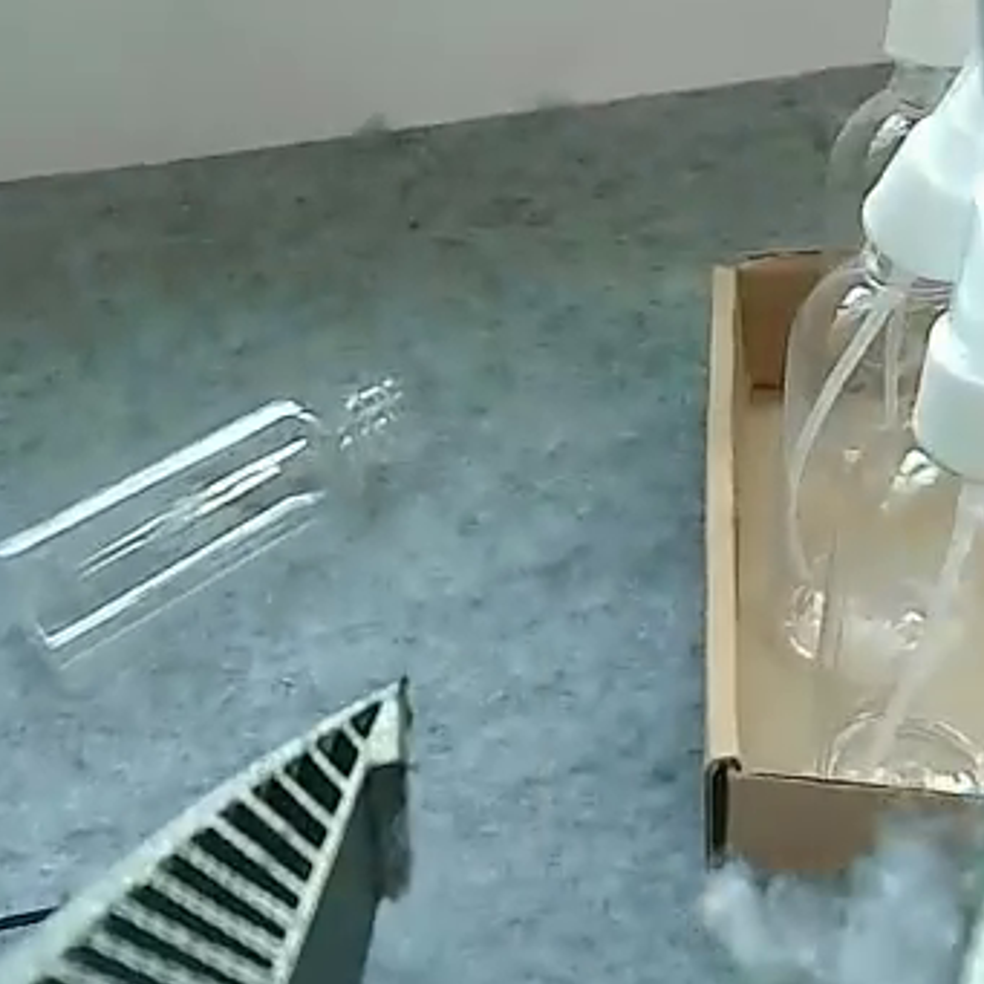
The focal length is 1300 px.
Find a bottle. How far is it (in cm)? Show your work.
Location: (223, 500)
Edge pixels: (23, 613), (396, 418)
Apparent span = √((396 - 23)² + (613 - 418)²) = 421 px
Actual span ≈ 11.3 cm
Distance = focal length · actual span / apparent span = 1300 · 11.3 / 421 = 34.9 cm
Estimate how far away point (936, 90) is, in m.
0.26
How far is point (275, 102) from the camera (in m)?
0.47
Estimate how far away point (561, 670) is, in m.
0.30
